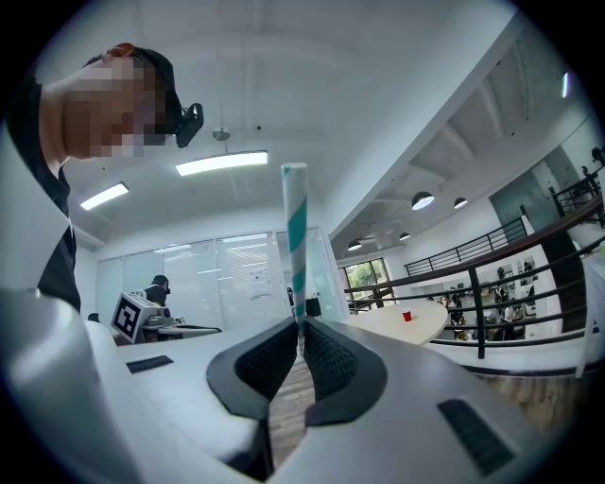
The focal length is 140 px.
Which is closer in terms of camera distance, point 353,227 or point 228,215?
point 228,215

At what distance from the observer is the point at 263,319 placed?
204.3 cm

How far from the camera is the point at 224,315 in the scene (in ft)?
6.27

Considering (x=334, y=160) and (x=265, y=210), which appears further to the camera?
(x=265, y=210)

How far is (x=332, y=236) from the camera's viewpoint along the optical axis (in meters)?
2.97

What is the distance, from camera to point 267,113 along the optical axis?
5.464ft

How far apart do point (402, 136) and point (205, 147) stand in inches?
106.21

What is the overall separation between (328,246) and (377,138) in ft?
6.35

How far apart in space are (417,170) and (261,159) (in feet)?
14.32

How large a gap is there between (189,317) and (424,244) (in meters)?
8.48

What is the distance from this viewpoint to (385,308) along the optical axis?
4.336ft

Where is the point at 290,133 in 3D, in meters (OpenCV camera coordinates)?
(-0.209, -1.835, 2.038)

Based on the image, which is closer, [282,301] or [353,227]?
[282,301]

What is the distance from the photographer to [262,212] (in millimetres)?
2656

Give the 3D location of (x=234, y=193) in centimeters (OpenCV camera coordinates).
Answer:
(-119.6, -87.6, 228.4)

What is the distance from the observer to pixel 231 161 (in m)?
1.49

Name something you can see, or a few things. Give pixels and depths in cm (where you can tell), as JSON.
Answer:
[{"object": "straw", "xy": [294, 247]}, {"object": "cup", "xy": [406, 317], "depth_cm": 78.6}]

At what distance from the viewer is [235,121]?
5.345 feet
